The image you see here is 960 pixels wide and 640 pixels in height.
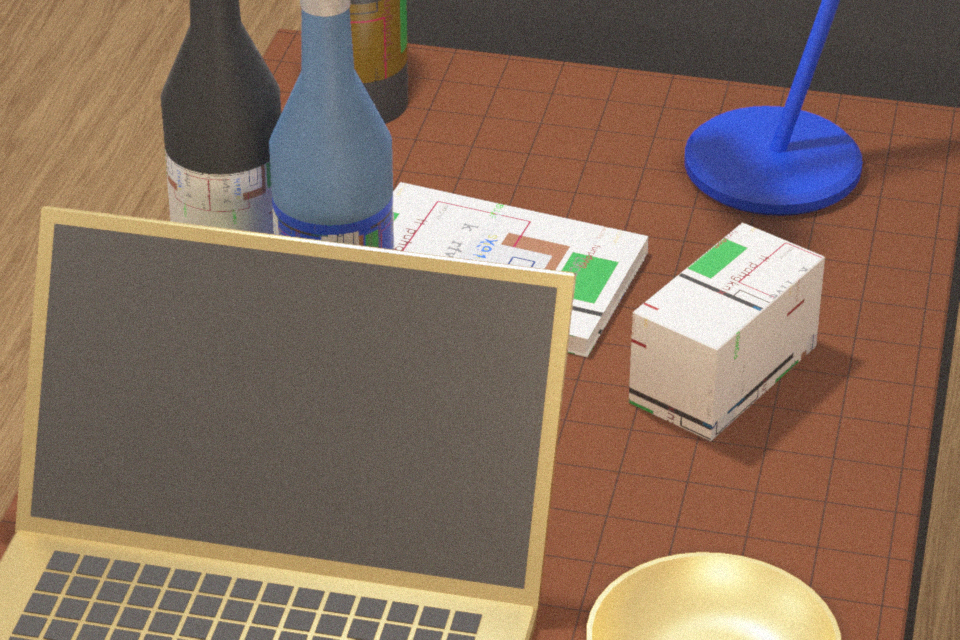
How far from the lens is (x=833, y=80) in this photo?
2.24 metres

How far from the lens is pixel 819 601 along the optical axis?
1509 millimetres

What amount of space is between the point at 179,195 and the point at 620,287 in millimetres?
320

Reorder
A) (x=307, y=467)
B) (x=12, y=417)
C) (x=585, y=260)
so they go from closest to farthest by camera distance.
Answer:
(x=307, y=467)
(x=585, y=260)
(x=12, y=417)

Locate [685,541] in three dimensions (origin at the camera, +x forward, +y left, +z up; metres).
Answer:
(1.593, -0.126, -0.135)

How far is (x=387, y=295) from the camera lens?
152.2 centimetres

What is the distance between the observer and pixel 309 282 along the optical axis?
1.53 meters

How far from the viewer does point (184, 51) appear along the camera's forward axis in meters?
1.62

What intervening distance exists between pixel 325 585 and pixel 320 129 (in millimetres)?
274

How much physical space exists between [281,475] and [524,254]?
0.33 m

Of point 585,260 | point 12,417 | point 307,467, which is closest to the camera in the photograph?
point 307,467

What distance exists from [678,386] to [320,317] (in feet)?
0.86

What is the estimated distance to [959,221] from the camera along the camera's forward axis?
1875 millimetres

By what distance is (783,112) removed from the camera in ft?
6.23

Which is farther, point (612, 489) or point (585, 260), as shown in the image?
point (585, 260)

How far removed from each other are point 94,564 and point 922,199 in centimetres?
68.8

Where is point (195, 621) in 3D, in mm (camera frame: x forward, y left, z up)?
(1517, 166, -176)

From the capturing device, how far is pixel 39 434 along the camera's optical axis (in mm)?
1572

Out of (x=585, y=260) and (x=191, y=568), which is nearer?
(x=191, y=568)

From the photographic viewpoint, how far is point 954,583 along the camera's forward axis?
2.76m

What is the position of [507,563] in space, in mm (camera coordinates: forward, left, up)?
(1528, -16, -143)

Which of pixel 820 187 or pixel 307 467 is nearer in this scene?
pixel 307 467

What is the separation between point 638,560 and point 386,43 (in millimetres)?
525
